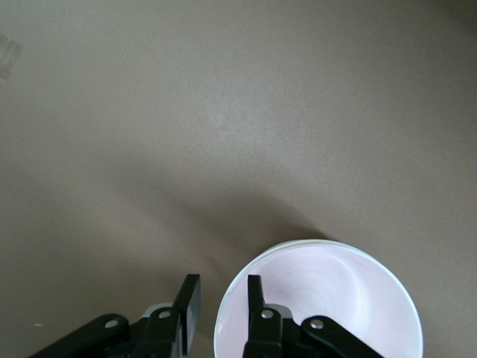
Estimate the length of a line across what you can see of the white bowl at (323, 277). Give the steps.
Actual size ≈ 11.8 cm
Edges: (223, 298), (411, 298)
Apparent size = 411 - 223 = 188 px
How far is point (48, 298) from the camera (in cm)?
22.5
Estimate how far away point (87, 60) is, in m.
0.207
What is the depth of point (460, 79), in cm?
19.5
